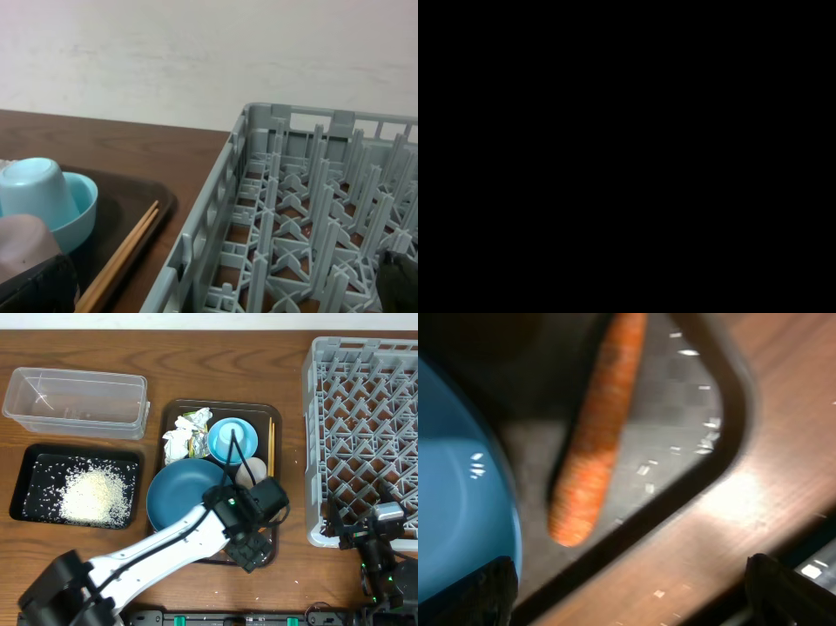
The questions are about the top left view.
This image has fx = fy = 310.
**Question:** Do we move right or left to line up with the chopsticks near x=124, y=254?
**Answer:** left

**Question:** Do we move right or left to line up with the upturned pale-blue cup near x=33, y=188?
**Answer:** left

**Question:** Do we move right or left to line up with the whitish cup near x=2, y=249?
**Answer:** left

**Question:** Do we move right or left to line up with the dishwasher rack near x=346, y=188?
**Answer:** right

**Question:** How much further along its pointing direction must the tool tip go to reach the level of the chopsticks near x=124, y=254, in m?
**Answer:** about 0.170 m

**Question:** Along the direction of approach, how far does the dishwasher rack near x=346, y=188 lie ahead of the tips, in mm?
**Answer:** about 323 mm

